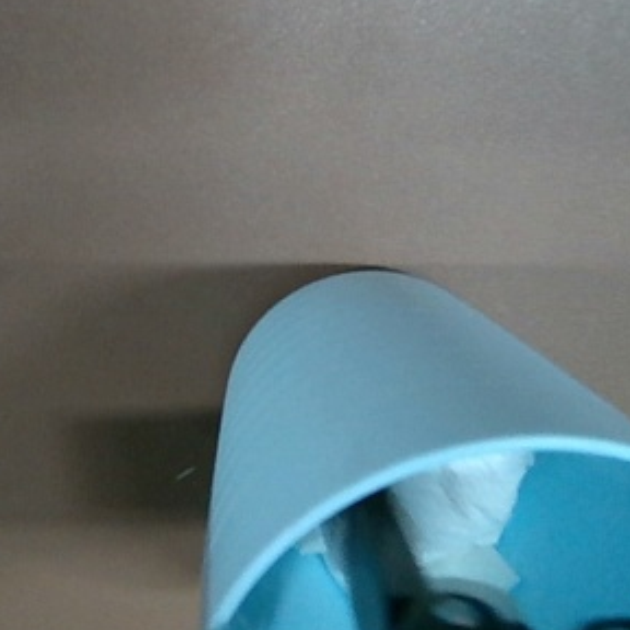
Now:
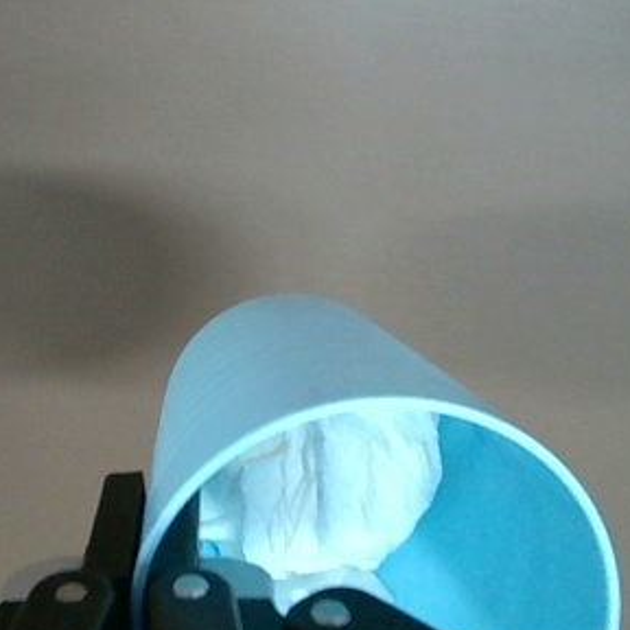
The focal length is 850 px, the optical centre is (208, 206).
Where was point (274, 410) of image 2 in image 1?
moved
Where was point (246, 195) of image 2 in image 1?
[26, 161]
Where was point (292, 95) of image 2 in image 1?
out of view
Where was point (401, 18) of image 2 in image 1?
out of view
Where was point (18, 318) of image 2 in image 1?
out of view
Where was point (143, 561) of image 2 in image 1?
on the gripper
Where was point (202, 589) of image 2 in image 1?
on the gripper
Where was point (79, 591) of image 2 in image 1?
on the gripper
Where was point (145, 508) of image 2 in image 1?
on the gripper
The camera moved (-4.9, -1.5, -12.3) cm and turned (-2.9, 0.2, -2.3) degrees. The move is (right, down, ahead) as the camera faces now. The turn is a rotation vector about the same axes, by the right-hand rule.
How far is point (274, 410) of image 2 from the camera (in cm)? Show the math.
In image 1: it moved, so can't triangulate
Depth ~ 14.0 cm
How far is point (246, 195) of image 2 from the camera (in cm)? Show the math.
In image 1: (26, 161)
Lens distortion: small
Corrected for the turn = (26, 161) rotated by (2.9, -0.2, 2.3) degrees = (25, 110)
Shift in x = 25 - 246 = -221 px
Pixels from centre = 25 - 208 = -183 px
Depth = (focal length * move right - pixels from centre * move ahead) / shift = (850 * (-4.9) - (-183) * (-12.3)) / (-221) = (-4165 - 2250.9) / (-221) = -6415.9 / (-221) = 29.0 cm
